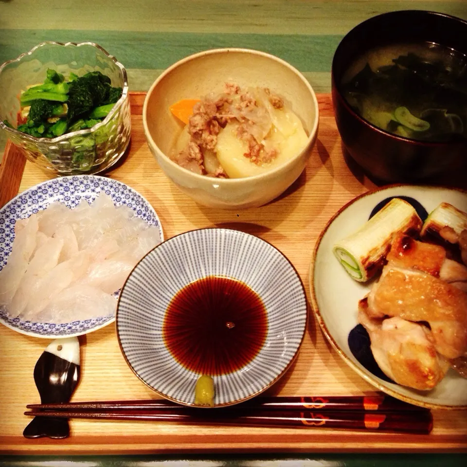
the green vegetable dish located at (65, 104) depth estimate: 442 mm.
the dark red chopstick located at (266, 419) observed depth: 352 mm.
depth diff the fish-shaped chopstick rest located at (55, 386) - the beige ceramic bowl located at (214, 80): -81 mm.
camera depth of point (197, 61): 433 mm.
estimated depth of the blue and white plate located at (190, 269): 401 mm.
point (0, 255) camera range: 413 mm.
